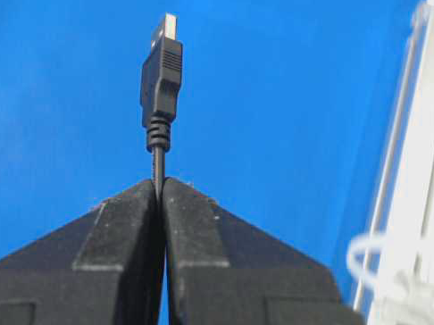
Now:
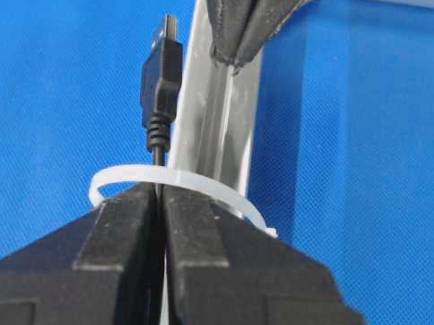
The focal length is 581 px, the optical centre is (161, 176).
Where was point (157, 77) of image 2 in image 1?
moved
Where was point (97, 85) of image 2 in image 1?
[303, 140]
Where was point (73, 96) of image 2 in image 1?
[280, 148]
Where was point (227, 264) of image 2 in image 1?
on the gripper
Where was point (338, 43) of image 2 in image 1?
out of view
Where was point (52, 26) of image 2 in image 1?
[263, 78]
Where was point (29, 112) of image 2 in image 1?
[239, 156]
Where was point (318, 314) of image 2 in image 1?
on the gripper
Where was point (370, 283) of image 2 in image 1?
out of view
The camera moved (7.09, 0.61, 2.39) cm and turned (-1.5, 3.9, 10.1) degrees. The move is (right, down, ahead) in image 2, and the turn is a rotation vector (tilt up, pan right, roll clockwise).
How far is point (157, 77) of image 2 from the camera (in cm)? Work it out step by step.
Same point in image 1: it moved, so can't triangulate
Depth by eye ~ 14.3 cm
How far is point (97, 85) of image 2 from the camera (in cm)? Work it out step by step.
Same point in image 1: (303, 140)
Lens distortion: small
Without the rotation = (303, 140) rotated by (1.5, -3.9, -10.1) degrees = (253, 105)
Parallax in x = 253 - 97 = 156 px
Pixels from centre = 253 - 161 = 92 px
Depth = (focal length * move right - pixels from centre * move ahead) / parallax = (581 * 7.09 - 92 * 2.39) / 156 = (4119.29 - 219.88) / 156 = 3899.41 / 156 = 25.0 cm
